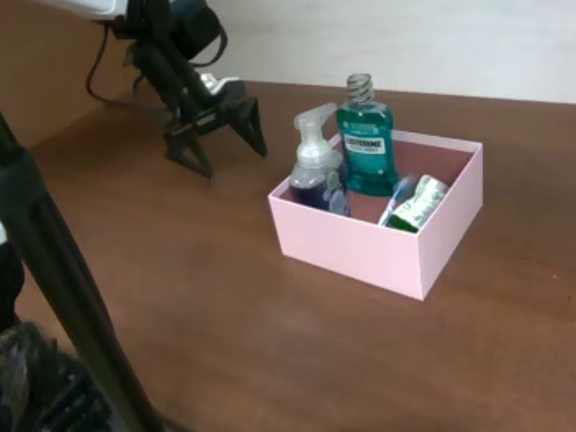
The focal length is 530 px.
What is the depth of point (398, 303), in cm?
56.9
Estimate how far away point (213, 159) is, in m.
0.926
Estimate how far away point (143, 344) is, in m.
0.582
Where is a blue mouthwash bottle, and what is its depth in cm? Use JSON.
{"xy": [365, 117], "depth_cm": 68.3}
